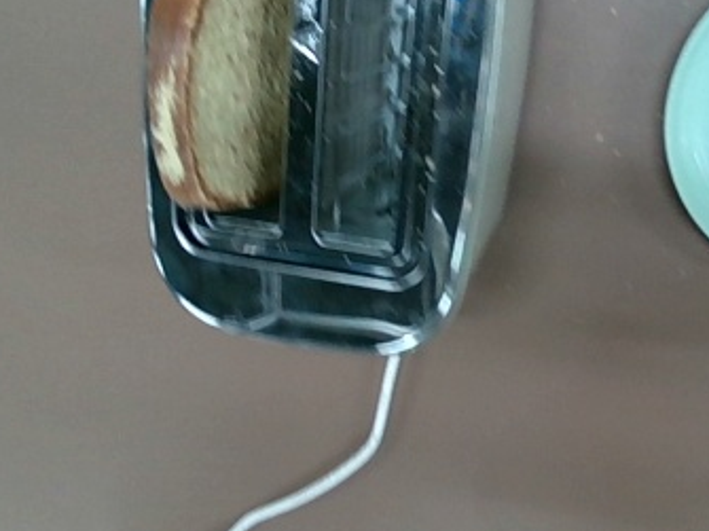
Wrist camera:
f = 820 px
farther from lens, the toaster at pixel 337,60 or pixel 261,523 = pixel 261,523
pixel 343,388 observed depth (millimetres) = 608
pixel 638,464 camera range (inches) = 22.1
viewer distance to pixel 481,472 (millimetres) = 598
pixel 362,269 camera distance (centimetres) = 37.3
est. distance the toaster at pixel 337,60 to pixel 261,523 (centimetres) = 43.6
